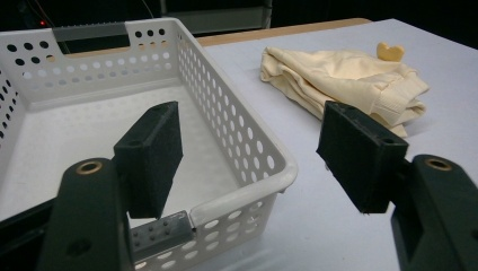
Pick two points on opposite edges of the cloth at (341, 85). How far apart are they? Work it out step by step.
Real size ≈ 20.3 cm
Opposite edges: (262, 68), (420, 102)
Apparent size = √((420 - 262)² + (102 - 68)²) = 162 px
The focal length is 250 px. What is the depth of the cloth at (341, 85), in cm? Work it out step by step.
Distance from the camera = focal length · real size / apparent size = 250 · 20.3 / 162 = 31.3 cm
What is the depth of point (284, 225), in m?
0.198
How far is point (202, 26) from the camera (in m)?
1.576
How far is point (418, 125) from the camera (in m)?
0.305
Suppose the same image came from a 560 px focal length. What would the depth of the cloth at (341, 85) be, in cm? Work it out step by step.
Distance from the camera = focal length · real size / apparent size = 560 · 20.3 / 162 = 70.2 cm
